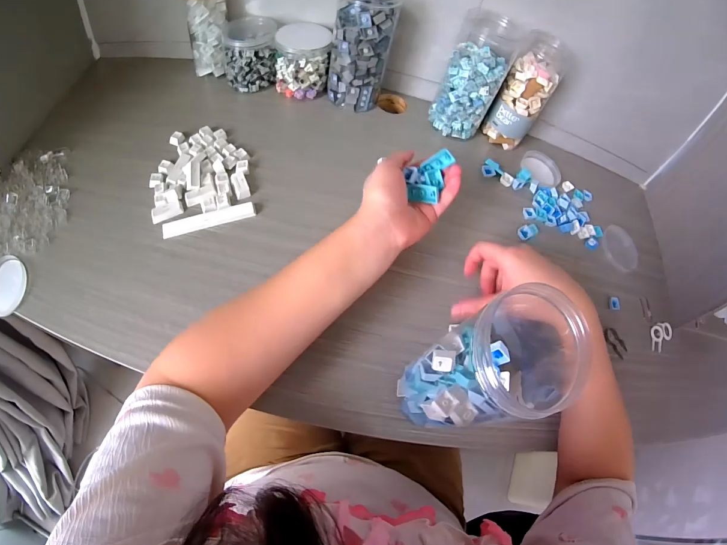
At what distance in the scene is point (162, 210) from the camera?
397 mm

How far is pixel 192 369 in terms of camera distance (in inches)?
10.34

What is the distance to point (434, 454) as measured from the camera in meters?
0.508

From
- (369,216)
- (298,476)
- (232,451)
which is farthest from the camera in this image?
(232,451)

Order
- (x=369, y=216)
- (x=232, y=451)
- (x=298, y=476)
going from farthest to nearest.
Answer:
(x=232, y=451)
(x=298, y=476)
(x=369, y=216)

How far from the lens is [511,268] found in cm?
35.4

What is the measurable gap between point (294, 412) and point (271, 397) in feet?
0.094

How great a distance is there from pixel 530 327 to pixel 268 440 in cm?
35.6

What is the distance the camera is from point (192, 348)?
10.76 inches

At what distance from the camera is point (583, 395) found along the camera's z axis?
0.997 ft

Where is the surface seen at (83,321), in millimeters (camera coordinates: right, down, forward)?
(-310, 59, 324)

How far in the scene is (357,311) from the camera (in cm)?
39.8

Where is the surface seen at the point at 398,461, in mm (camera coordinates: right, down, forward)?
(53, 266, 471)

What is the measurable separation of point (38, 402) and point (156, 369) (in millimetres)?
813

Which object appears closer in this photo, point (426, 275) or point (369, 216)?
point (369, 216)

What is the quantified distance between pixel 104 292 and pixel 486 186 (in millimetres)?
524

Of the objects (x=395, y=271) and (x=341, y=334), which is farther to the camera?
(x=395, y=271)

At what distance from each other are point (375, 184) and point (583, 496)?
1.253 ft

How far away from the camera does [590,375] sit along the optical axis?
0.984ft

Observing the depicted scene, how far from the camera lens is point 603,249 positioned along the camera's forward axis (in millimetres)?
495

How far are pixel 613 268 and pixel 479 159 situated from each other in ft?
0.906

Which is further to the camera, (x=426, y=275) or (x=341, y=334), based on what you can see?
(x=426, y=275)

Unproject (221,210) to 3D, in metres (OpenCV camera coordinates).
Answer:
(-0.167, -0.072, 0.409)
